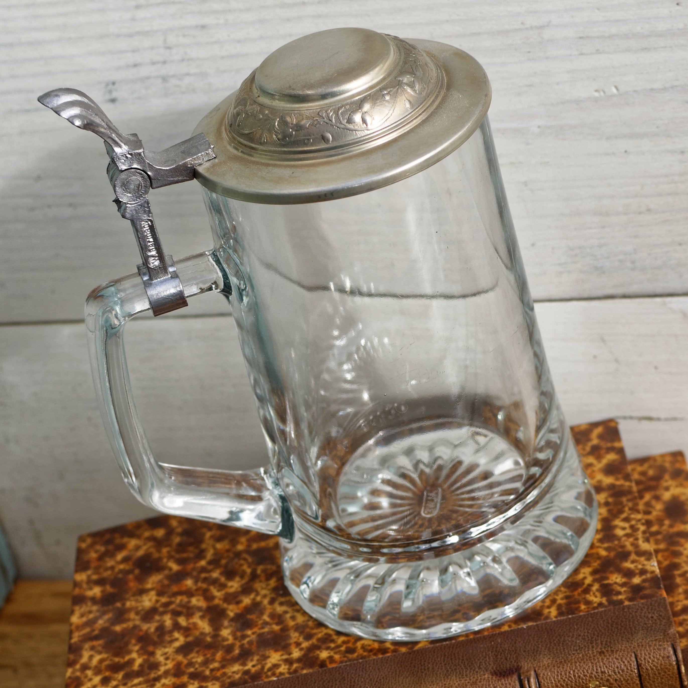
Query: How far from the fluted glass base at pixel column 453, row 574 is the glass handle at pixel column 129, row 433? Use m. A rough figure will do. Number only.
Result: 0.11
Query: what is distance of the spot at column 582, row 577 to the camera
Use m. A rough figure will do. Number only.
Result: 0.38
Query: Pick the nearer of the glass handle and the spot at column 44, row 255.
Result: glass handle
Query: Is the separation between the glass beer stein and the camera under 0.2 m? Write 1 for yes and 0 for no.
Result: 0
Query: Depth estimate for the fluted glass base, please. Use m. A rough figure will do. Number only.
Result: 0.37
